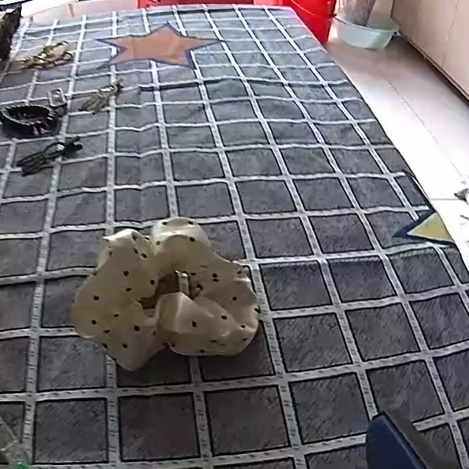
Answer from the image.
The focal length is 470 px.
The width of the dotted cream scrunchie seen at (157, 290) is 6cm.
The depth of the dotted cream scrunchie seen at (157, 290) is 23cm.
